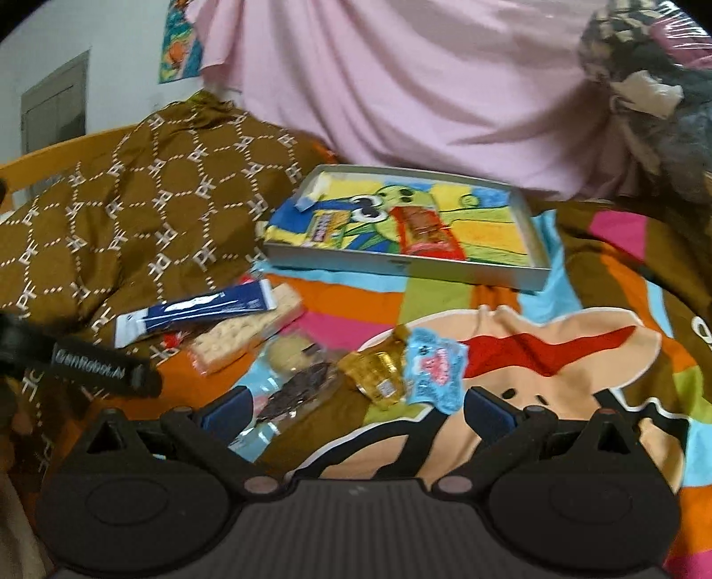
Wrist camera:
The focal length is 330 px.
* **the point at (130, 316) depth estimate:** 29 cm
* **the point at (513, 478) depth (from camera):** 5 cm
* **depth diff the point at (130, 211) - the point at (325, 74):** -14 cm
